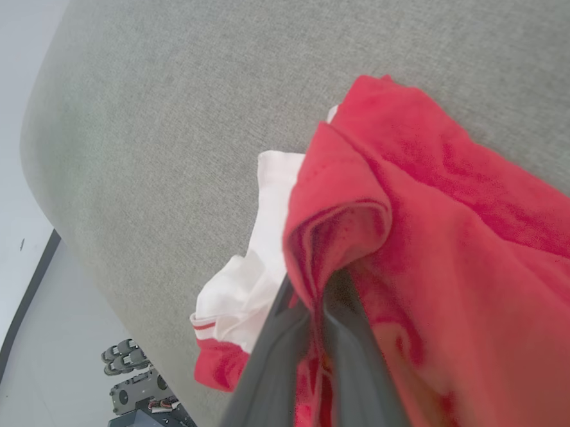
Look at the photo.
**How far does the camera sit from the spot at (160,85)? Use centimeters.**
25.0 centimeters

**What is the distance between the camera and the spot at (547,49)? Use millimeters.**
122 millimeters

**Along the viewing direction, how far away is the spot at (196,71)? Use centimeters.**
22.9 centimeters

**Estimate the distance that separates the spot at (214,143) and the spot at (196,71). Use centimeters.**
6.1 centimeters

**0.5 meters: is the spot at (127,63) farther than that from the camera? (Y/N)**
N

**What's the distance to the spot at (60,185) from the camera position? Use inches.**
13.3 inches

